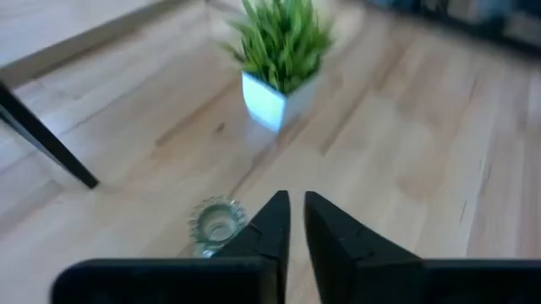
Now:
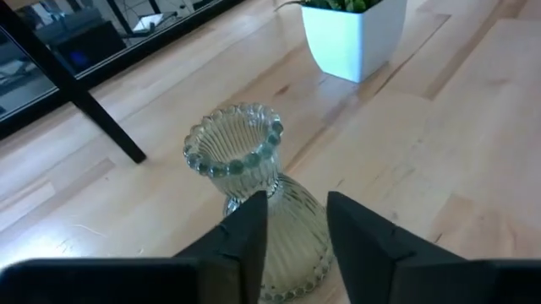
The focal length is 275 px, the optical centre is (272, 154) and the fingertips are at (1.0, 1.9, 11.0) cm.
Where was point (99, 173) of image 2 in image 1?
[47, 197]
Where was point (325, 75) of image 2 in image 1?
[252, 121]
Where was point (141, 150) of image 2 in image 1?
[92, 174]
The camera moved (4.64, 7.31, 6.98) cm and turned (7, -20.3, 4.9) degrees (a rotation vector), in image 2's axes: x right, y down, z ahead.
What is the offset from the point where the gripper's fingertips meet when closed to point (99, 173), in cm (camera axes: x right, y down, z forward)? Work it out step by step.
Same point in image 1: (47, 197)
Lens distortion: small
Without the rotation = (47, 197) rotated by (-7, 20.3, -4.9) degrees = (178, 234)
Shift in x = 178 - 99 = 79 px
Pixels from centre = 178 - 272 = -94 px
Depth = (focal length * move right - pixels from centre * move ahead) / shift = (275 * 4.64 - (-94) * 6.98) / 79 = (1276 - (-656.12)) / 79 = 1932.12 / 79 = 24.5 cm
Right of the camera: about -15.6 cm
Down from the camera: about 1.7 cm
Offset = (right, down, depth) - fingertips = (-15.6, 1.7, 24.5) - (1.0, 1.9, 11.0) = (-16.6, -0.2, 13.5) cm
Is that point where the fingertips would close? no
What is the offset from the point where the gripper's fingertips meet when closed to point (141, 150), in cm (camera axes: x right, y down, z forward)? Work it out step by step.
Same point in image 1: (92, 174)
Lens distortion: small
Without the rotation = (92, 174) rotated by (-7, 20.3, -4.9) degrees = (210, 213)
Shift in x = 210 - 141 = 69 px
Pixels from centre = 210 - 272 = -62 px
Depth = (focal length * move right - pixels from centre * move ahead) / shift = (275 * 4.64 - (-62) * 6.98) / 69 = (1276 - (-432.76)) / 69 = 1708.76 / 69 = 24.8 cm
Right of the camera = (x - centre x) * depth / focal length = (141 - 272) * 24.8 / 275 = -11.8 cm
Down from the camera = (y - centre y) * depth / focal length = (150 - 154) * 24.8 / 275 = -0.4 cm
Offset = (right, down, depth) - fingertips = (-11.8, -0.4, 24.8) - (1.0, 1.9, 11.0) = (-12.8, -2.3, 13.8) cm
Is that point where the fingertips would close? no
